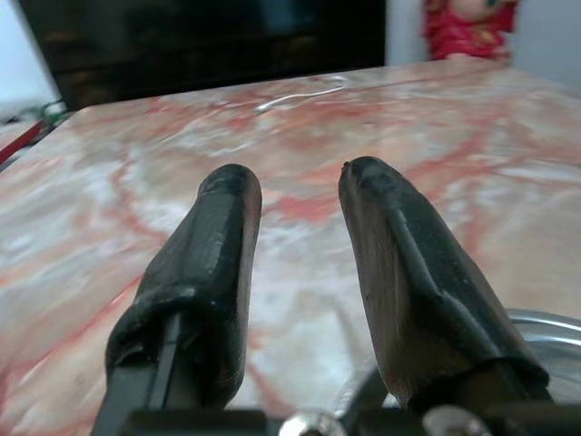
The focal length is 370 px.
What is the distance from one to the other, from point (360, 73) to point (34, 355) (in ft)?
2.644

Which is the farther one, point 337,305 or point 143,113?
point 143,113

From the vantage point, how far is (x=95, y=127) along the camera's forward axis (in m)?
0.718

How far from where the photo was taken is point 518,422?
2.03 inches

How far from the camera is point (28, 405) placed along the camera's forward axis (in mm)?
205

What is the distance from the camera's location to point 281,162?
1.484ft

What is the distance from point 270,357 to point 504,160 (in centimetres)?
33.8

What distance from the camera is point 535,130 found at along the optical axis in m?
0.455

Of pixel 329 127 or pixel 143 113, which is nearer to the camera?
pixel 329 127

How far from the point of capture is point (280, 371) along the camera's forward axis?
0.204m

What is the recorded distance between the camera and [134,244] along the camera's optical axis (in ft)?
1.115

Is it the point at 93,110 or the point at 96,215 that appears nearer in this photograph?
the point at 96,215

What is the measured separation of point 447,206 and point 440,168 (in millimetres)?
79

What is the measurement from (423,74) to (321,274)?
709 mm

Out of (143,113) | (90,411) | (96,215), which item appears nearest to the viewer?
(90,411)

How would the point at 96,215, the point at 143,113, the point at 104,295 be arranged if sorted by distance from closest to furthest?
the point at 104,295, the point at 96,215, the point at 143,113

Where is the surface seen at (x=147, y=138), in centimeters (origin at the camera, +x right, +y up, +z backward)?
(-22.6, 12.0, -58.8)

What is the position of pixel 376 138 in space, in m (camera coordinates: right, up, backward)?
(0.117, 0.100, -0.490)

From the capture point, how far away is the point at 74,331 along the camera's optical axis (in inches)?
10.02

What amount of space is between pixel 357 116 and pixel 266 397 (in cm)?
47.3

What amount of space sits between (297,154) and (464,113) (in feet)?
0.885

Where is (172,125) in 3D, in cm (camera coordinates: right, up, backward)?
(-20.1, 15.1, -63.3)

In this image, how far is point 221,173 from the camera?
0.088 metres
